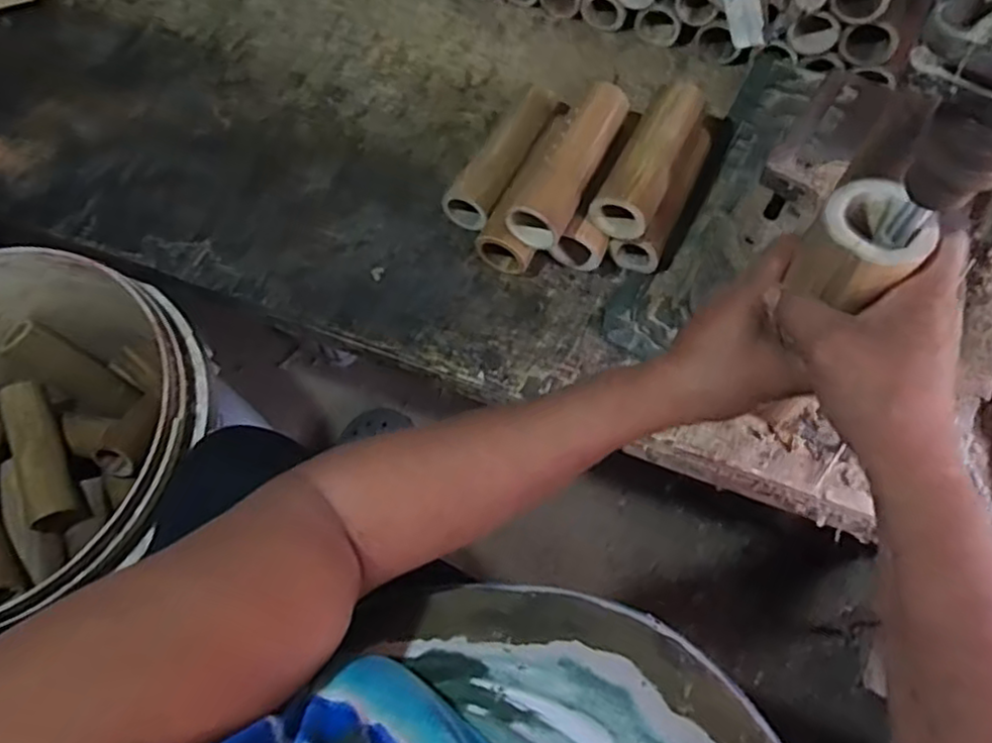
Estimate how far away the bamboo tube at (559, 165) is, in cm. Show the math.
Edges: (606, 82), (521, 242)
Real size ≈ 17.4 cm
Apparent size = √((606 − 521)² + (242 − 82)²) = 181 px
Focal length ≈ 700 px
Depth = focal length × real size ÷ apparent size = 700 × 17.4 ÷ 181 = 67.3 cm
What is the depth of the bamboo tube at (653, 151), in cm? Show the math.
Edges: (696, 84), (606, 235)
Real size ≈ 17.3 cm
Apparent size = √((696 − 606)² + (235 − 84)²) = 176 px
Depth = focal length × real size ÷ apparent size = 700 × 17.3 ÷ 176 = 68.8 cm
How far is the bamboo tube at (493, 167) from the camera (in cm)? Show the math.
Edges: (541, 86), (454, 224)
Real size ≈ 17.4 cm
Apparent size = √((541 − 454)² + (224 − 86)²) = 163 px
Depth = focal length × real size ÷ apparent size = 700 × 17.4 ÷ 163 = 74.7 cm
